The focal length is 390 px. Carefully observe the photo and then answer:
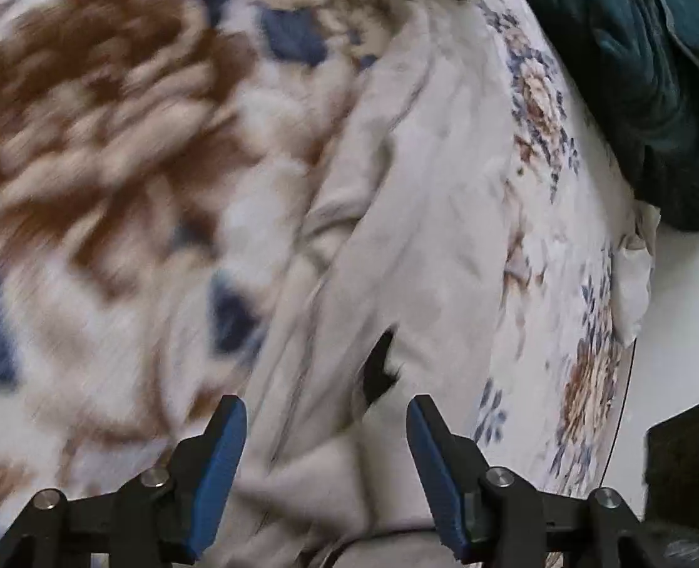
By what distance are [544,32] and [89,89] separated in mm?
551

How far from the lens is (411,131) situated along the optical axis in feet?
0.609

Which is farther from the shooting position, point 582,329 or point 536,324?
point 582,329

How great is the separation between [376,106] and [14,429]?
0.233 meters

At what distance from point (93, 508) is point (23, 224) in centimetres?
10.9

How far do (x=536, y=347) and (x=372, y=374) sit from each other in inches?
9.77

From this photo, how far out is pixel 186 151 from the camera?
0.478 ft

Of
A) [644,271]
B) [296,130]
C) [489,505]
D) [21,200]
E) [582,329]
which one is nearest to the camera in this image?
[489,505]

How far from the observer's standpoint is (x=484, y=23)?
0.994 ft

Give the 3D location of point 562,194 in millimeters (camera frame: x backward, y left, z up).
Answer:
(-387, -248, 105)

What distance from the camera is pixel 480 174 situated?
0.256m

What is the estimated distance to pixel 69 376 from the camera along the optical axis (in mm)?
115

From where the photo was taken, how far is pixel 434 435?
96mm

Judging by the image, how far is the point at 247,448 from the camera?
155 millimetres

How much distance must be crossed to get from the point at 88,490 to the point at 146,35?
0.204 metres

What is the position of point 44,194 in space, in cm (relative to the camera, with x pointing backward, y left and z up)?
(-10.9, 11.6, 3.6)

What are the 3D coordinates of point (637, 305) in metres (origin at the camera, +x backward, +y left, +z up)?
(-0.546, -0.521, -0.032)

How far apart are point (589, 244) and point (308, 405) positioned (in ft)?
1.544

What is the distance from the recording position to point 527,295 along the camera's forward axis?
329 mm

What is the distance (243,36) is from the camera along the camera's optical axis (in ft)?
0.522

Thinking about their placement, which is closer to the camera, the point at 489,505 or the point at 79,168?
the point at 489,505

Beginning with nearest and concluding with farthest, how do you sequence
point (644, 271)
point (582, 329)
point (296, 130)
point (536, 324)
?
point (296, 130)
point (536, 324)
point (582, 329)
point (644, 271)

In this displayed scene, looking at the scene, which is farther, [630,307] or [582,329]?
[630,307]
